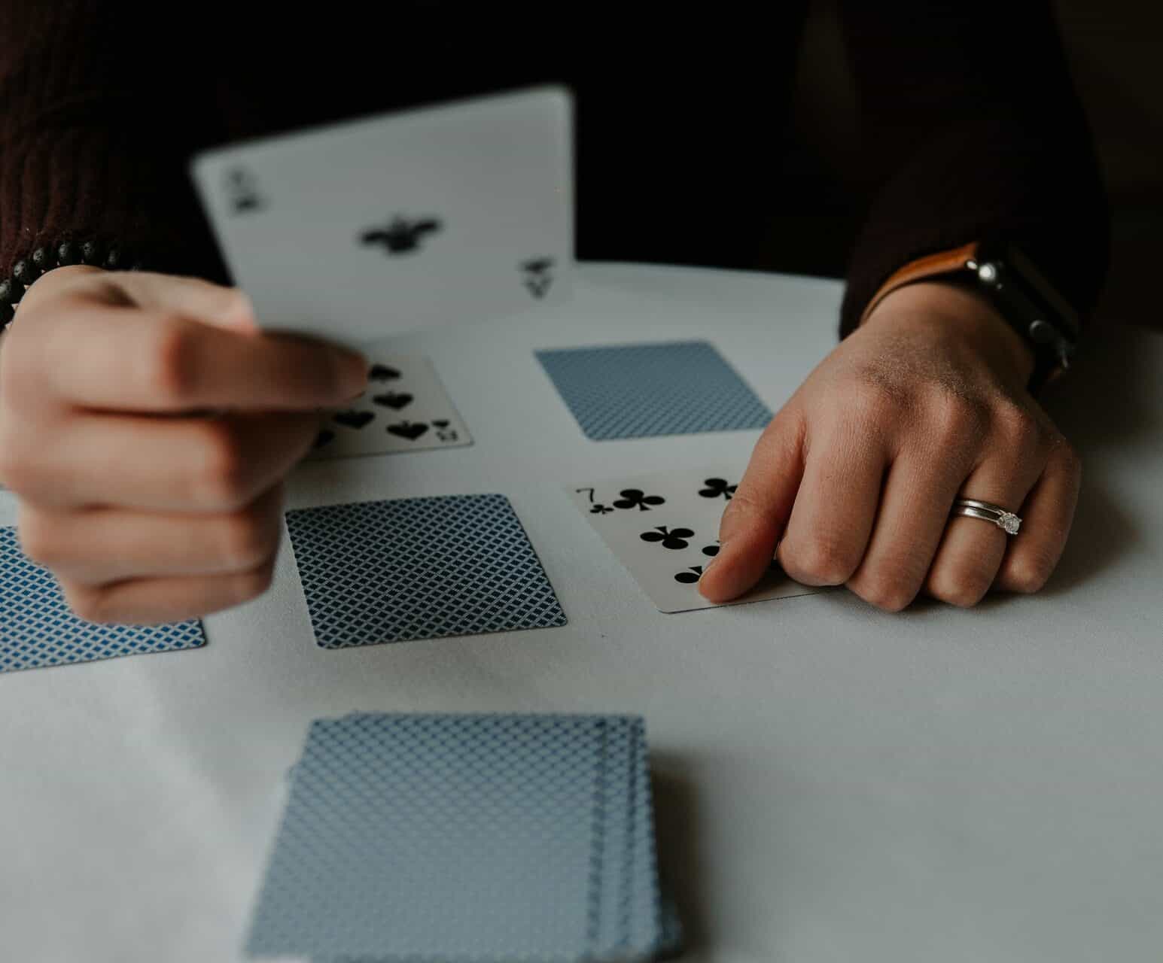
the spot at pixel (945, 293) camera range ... 58.0 centimeters
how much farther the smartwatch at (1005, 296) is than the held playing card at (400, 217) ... 20.9 centimeters
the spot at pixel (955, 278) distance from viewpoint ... 58.9 centimeters
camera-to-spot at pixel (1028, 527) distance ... 50.4 centimeters
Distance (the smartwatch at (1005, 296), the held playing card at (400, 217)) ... 28.0 centimeters
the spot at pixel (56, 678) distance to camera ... 44.1 centimeters
